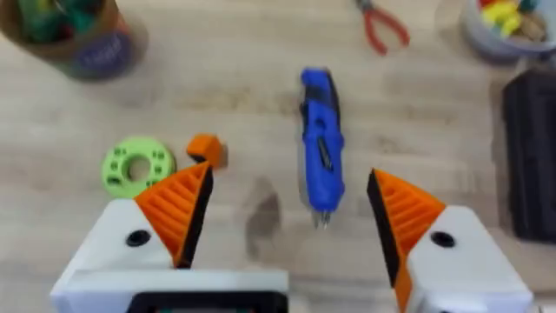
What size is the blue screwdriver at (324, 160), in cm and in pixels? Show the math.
Actual size ≈ 20.6 cm
Endpoints: (318, 69), (329, 221)
Size in the image = √((329 - 318)² + (221 - 69)²) = 152 px
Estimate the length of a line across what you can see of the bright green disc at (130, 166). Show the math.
Actual size ≈ 8.9 cm
Endpoints: (103, 184), (164, 146)
Size in the image = √((164 - 103)² + (184 - 146)²) = 72 px
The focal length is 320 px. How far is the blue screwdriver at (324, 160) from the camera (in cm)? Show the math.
Distance from the camera = focal length · actual size / size in the image = 320 · 20.6 / 152 = 43.4 cm
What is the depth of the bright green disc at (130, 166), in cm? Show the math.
Distance from the camera = focal length · actual size / size in the image = 320 · 8.9 / 72 = 39.6 cm
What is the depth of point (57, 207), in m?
0.415
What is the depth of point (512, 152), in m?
0.433
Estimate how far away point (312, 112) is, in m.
0.422
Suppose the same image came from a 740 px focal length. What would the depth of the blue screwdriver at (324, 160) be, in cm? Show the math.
Distance from the camera = focal length · actual size / size in the image = 740 · 20.6 / 152 = 100.3 cm
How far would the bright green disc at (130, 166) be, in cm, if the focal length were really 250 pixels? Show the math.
Distance from the camera = focal length · actual size / size in the image = 250 · 8.9 / 72 = 30.9 cm
